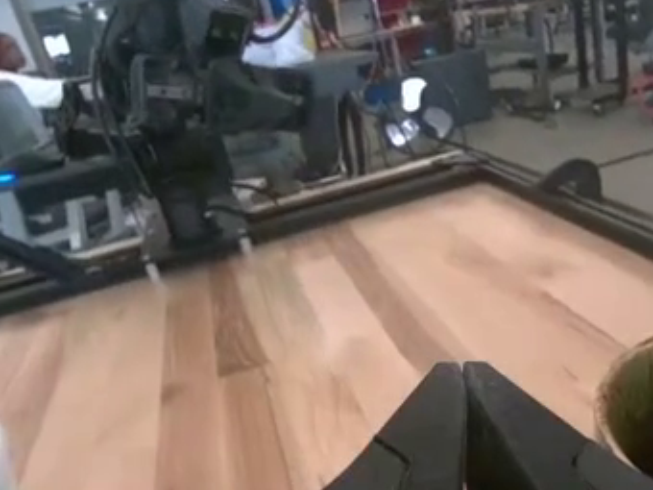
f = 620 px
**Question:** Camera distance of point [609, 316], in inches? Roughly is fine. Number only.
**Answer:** 17

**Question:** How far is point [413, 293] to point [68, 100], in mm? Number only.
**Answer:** 530

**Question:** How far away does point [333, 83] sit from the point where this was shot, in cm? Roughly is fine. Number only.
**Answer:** 66

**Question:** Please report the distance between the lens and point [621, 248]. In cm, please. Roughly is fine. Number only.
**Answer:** 52

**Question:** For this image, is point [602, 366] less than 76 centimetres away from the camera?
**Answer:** Yep.

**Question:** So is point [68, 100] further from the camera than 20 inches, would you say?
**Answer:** Yep.

